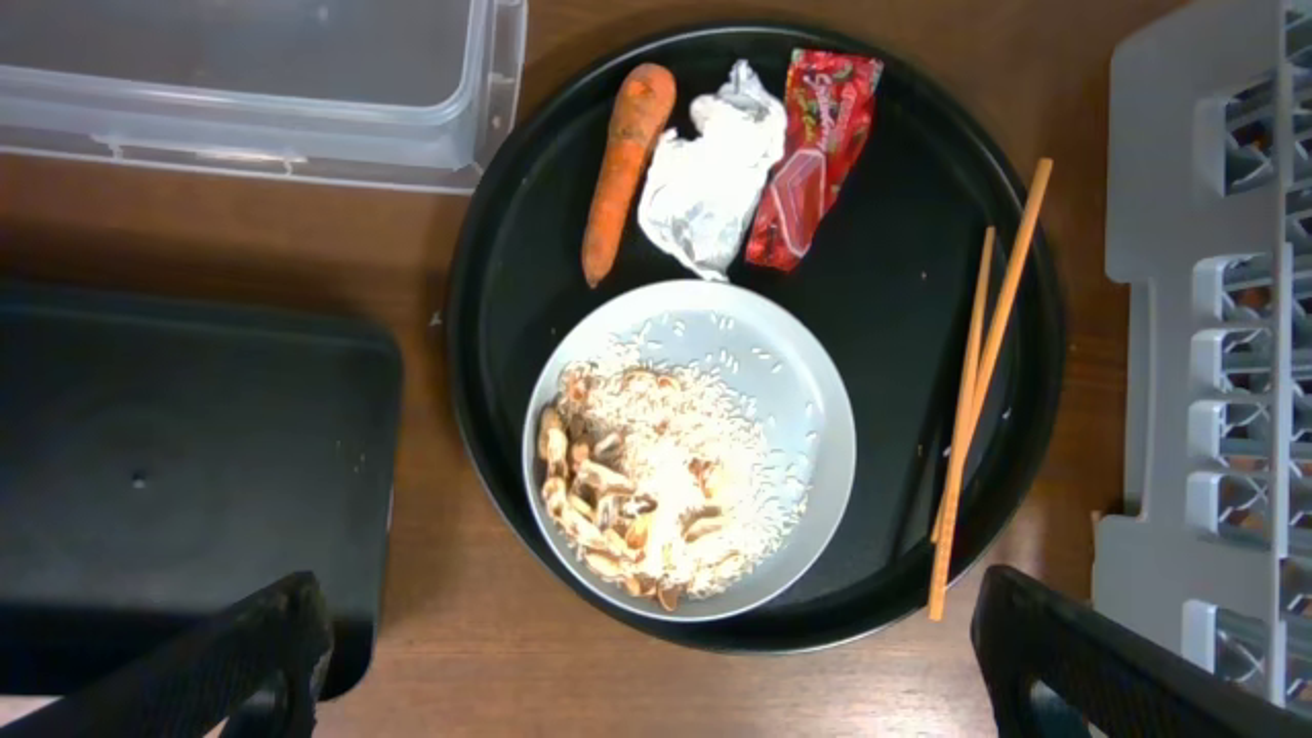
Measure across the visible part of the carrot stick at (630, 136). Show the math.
Physical size ≈ 11.9 cm
Endpoints: (582, 264), (659, 63)
Size in the image = √((659 − 582)² + (264 − 63)²) = 215 px
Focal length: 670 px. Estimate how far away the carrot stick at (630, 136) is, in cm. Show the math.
Depth = focal length × physical size / size in the image = 670 × 11.9 / 215 = 37.1 cm
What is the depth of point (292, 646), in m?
0.09
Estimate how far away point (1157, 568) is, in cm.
38.3
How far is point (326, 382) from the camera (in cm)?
36.2
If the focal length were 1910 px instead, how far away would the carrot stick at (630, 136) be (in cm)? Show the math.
Depth = focal length × physical size / size in the image = 1910 × 11.9 / 215 = 105.7 cm
